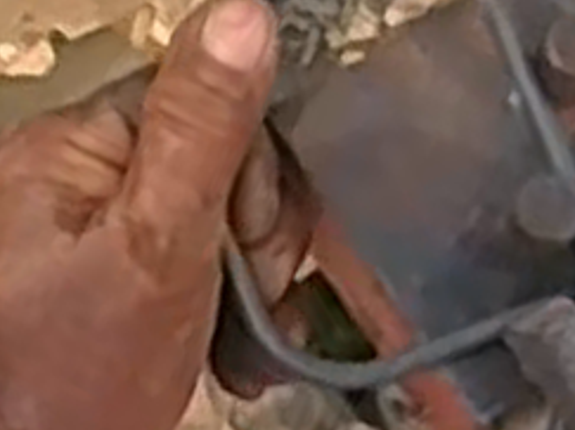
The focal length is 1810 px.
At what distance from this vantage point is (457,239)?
1.417ft

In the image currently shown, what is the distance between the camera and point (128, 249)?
1.289 feet

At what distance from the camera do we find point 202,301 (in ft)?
1.321

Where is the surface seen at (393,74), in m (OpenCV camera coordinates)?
(0.026, -0.034, 0.444)

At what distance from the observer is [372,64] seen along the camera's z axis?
444mm

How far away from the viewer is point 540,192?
1.325 ft

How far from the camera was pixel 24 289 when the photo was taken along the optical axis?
0.396 m

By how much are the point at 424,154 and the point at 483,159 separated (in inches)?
0.57

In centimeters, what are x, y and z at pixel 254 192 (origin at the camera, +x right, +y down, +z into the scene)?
(-0.8, -0.5, 41.8)

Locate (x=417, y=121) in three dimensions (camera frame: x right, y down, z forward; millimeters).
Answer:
(31, -23, 441)

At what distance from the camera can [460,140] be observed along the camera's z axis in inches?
17.35

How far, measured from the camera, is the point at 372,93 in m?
0.441

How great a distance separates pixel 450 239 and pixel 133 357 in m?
0.087

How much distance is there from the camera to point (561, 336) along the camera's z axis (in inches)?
15.19
